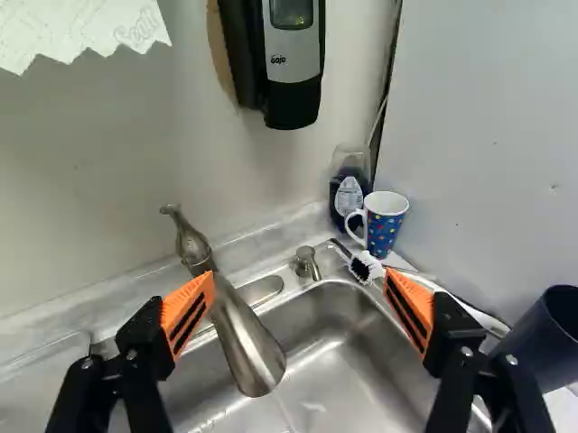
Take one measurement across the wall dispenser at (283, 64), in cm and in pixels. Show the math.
Real size ≈ 13.3 cm
Endpoints: (230, 64), (322, 64)
Size in the image = 322 - 230 = 92 px
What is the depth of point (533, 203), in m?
0.276
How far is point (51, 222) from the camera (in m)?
0.319
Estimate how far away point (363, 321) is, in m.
0.483
